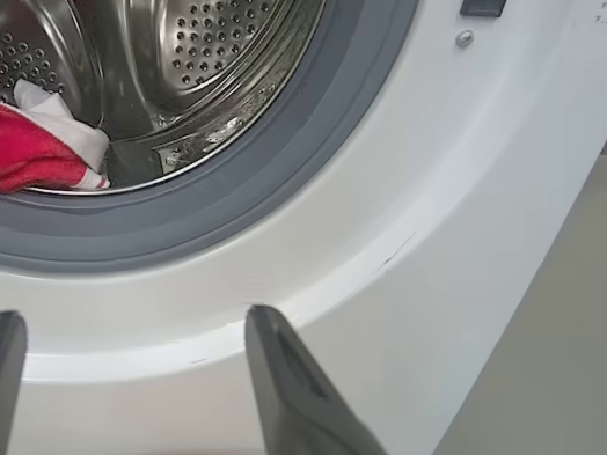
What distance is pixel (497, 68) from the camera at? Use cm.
Roughly 32.1cm from the viewpoint.
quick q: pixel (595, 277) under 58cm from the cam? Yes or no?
no
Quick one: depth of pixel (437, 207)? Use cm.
Estimated at 34.9cm.
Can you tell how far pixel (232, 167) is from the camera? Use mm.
Maybe 335mm.
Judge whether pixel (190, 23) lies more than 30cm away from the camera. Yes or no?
yes
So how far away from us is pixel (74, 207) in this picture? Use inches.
I'd estimate 12.7in.
